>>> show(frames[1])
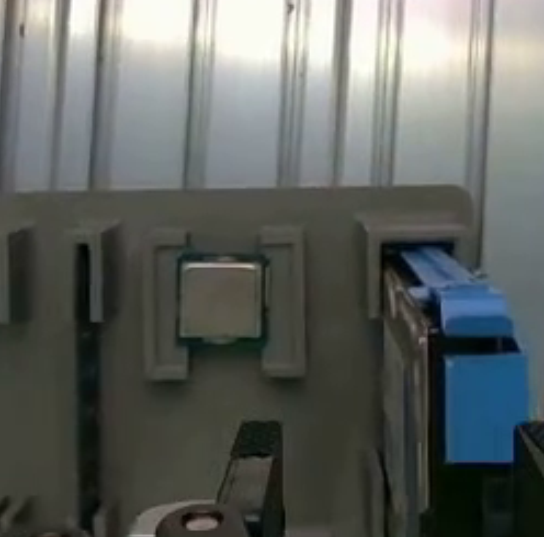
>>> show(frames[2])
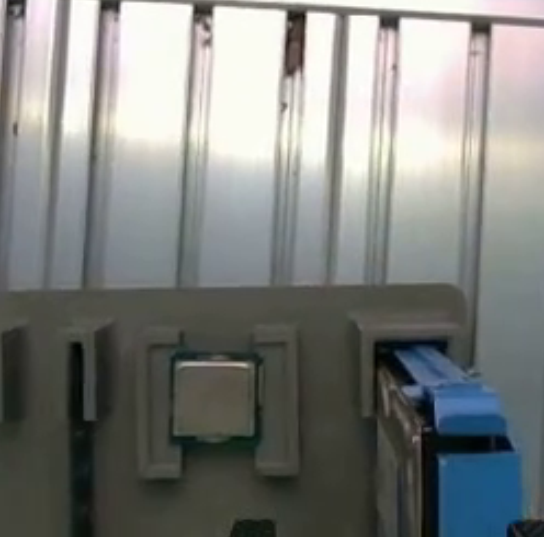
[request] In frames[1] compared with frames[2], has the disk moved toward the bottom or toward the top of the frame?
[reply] toward the top
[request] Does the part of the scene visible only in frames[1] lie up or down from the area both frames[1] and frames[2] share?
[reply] down
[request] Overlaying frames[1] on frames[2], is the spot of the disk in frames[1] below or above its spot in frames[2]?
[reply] above
